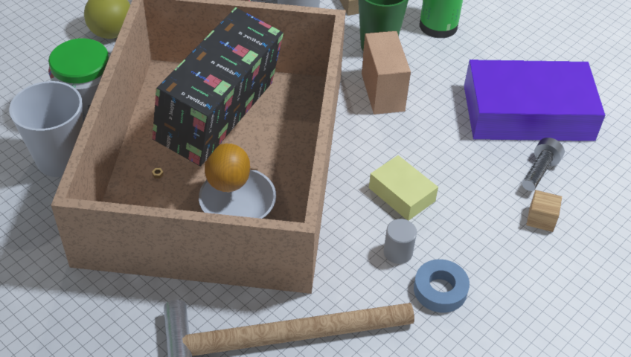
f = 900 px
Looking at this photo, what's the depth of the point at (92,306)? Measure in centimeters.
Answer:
106.7 cm
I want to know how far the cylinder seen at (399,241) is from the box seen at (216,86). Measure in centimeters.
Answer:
28.9 cm
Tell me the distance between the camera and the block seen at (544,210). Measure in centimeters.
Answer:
114.0 cm
